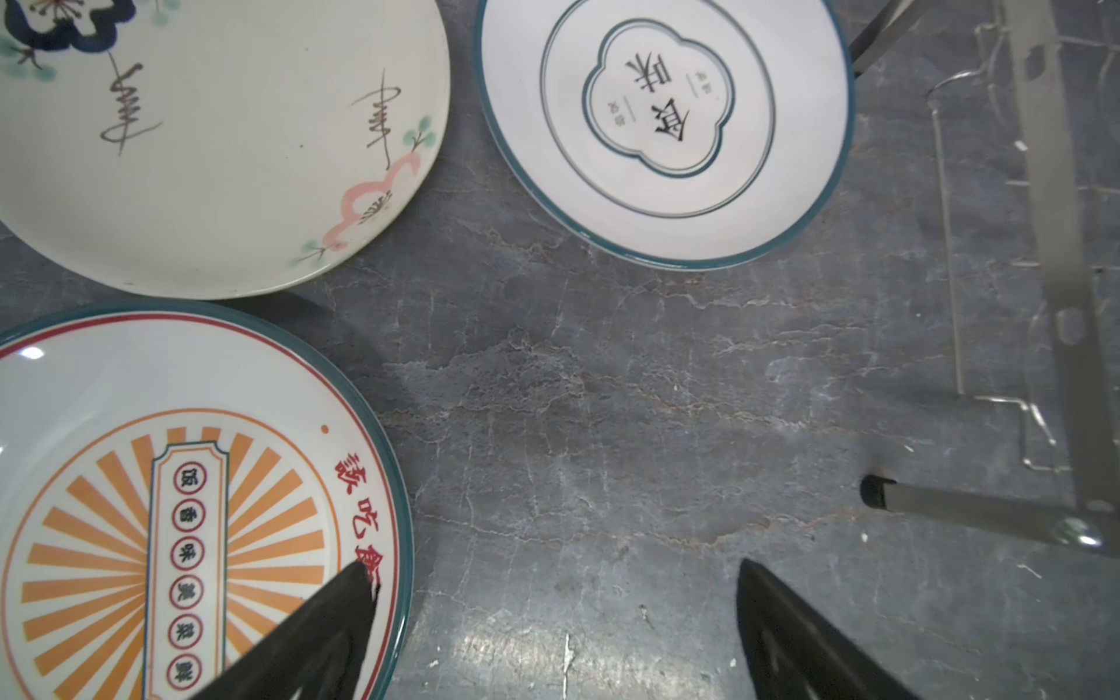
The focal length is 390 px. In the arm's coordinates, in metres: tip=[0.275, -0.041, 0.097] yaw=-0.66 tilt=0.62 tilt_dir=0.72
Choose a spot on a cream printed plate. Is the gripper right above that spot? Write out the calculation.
Cream printed plate: pixel (671, 112)
Where the gripper would land: (527, 498)
Offset right in the picture ~ 0.077 m
Offset up in the picture ~ 0.190 m
Picture right, in the arm's axes = (cos(yaw), sin(yaw)) = (cos(-0.66), sin(-0.66)) = (0.790, -0.613)
Picture up, in the arm's axes = (-sin(yaw), cos(yaw)) = (0.613, 0.790)
Move = offset right * picture right + offset up * picture up = 0.077 * (0.790, -0.613) + 0.190 * (0.613, 0.790) = (0.177, 0.103) m
New position = tip + move = (0.275, -0.041) + (0.177, 0.103) = (0.452, 0.062) m
Distance to move = sqrt(0.177**2 + 0.103**2) = 0.205 m
Lined up (within 0.02 m)? 0.205 >= 0.02, so no
